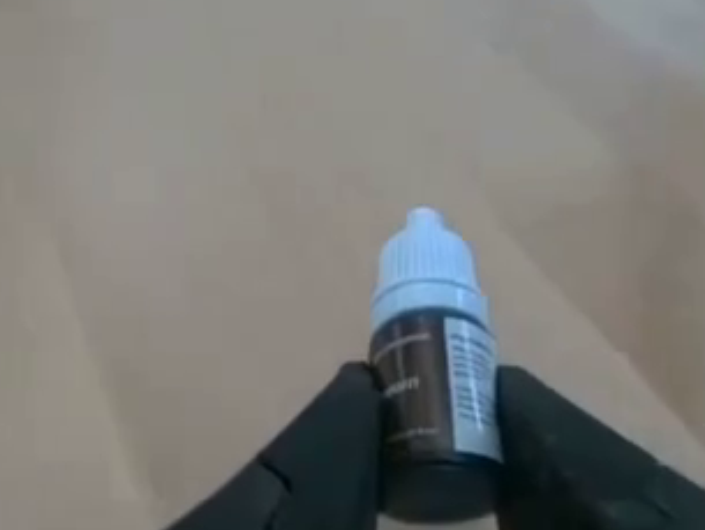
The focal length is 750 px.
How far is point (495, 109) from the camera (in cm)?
21.3
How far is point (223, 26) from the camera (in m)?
0.232
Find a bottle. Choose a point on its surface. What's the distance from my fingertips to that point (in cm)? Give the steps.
Where the fingertips would meet: pixel (439, 411), depth: about 10.9 cm
Bottle: pixel (433, 348), depth: about 9.8 cm
Forward = object depth - fingertip depth = 9.8 - 10.9 = -1.1 cm
Right of the fingertips: about -0.2 cm
Down from the fingertips: about -1.0 cm
Distance = sqrt(forward^2 + right^2 + down^2) = sqrt((-1.1)^2 + (-0.2)^2 + (-1.0)^2) = 1.5 cm
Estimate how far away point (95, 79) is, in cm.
20.7
